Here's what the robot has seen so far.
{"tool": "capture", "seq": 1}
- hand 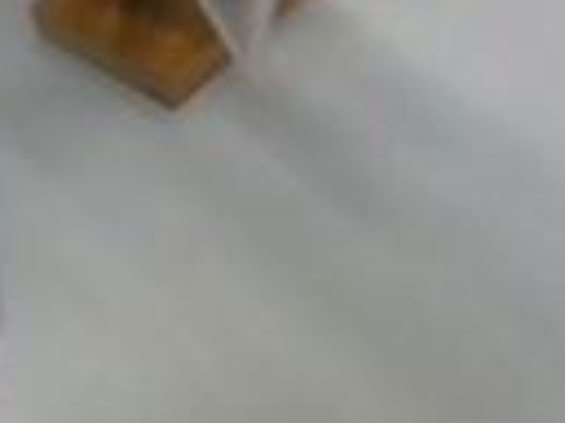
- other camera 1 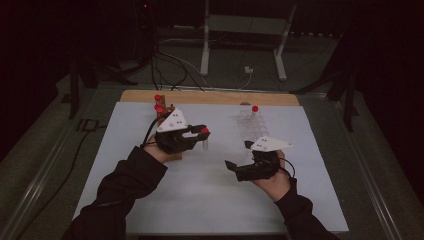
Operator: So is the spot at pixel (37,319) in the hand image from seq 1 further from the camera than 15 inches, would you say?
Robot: No
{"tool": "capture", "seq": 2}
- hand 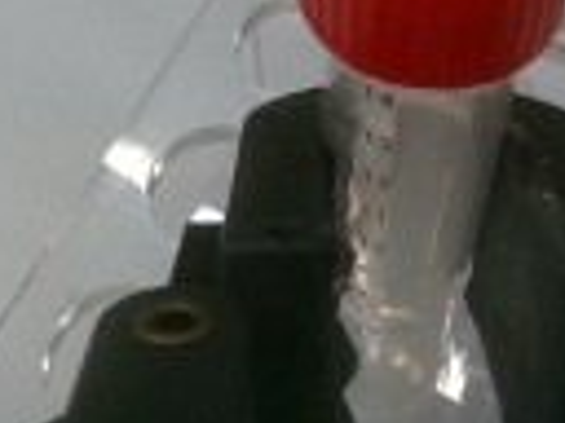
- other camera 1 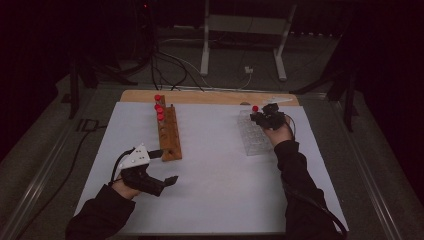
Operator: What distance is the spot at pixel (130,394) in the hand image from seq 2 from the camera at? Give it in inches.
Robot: 2.6 inches
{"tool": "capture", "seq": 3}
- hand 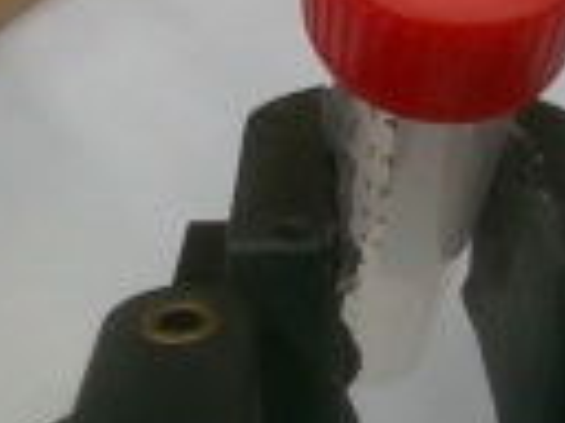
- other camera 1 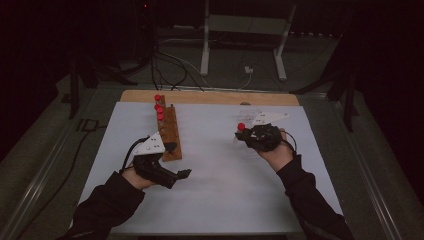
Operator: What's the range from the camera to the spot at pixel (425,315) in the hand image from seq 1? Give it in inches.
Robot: 10.5 inches
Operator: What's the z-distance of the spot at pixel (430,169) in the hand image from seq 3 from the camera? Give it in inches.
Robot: 3.1 inches
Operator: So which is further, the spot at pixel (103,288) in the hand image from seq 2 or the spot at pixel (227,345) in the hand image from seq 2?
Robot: The spot at pixel (103,288) in the hand image from seq 2
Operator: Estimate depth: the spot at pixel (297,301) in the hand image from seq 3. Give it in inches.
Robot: 3.0 inches
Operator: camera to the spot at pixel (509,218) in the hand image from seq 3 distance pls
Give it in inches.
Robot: 3.4 inches
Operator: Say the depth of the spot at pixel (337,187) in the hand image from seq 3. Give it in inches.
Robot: 3.4 inches
